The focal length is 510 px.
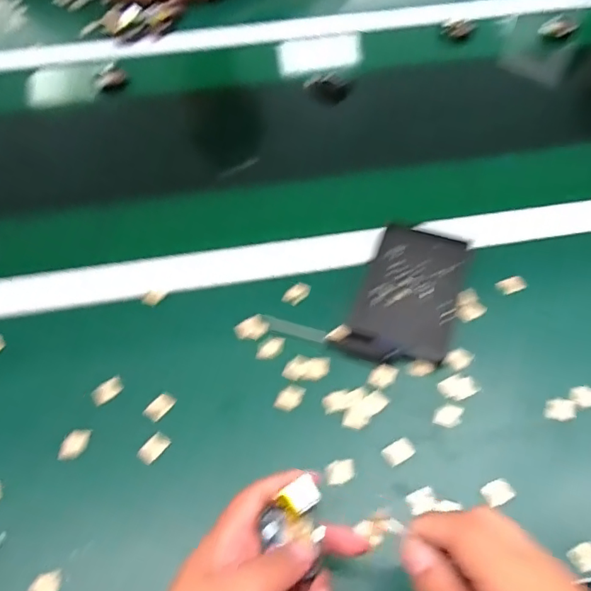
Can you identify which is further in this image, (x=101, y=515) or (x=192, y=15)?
(x=192, y=15)

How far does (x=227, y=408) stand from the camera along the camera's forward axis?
431 millimetres

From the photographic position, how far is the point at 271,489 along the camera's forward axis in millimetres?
334

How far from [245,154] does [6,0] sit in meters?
0.508

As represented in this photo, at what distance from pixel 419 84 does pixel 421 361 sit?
0.585 metres

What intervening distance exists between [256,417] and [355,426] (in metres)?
0.083

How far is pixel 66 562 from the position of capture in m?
0.369

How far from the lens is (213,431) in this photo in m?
0.421

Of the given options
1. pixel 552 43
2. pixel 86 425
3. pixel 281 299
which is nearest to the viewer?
pixel 86 425

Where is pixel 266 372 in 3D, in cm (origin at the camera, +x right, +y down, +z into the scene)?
(-2.6, 6.9, 45.0)

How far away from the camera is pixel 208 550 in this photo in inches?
11.68

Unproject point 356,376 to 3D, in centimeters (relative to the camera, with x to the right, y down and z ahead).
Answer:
(5.3, 7.1, 44.0)

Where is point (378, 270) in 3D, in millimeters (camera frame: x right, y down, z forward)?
(79, -24, 485)

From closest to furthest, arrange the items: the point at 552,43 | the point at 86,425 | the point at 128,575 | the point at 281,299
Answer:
the point at 128,575
the point at 86,425
the point at 281,299
the point at 552,43

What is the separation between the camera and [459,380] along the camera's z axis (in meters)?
0.439

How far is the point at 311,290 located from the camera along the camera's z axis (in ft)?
1.617

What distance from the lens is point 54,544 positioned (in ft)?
1.227

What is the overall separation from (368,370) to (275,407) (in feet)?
0.285

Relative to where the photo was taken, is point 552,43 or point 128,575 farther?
point 552,43

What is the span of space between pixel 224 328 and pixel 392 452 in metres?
0.185

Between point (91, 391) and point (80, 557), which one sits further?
point (91, 391)

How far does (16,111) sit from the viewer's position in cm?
84.6

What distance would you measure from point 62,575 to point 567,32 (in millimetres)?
928
